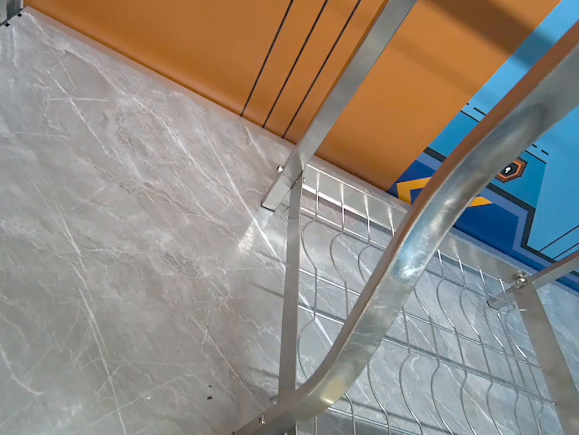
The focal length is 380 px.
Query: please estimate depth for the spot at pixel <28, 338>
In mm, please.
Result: The depth is 261 mm.
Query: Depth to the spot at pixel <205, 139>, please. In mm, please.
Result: I'd estimate 497 mm.
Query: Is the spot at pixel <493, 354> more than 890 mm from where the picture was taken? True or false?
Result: False.
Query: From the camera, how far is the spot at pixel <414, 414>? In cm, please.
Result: Approximately 39.4 cm.
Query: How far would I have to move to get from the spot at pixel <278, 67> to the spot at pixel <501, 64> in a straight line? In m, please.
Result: About 0.291 m, straight-line.
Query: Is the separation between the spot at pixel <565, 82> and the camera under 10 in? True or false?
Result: True.
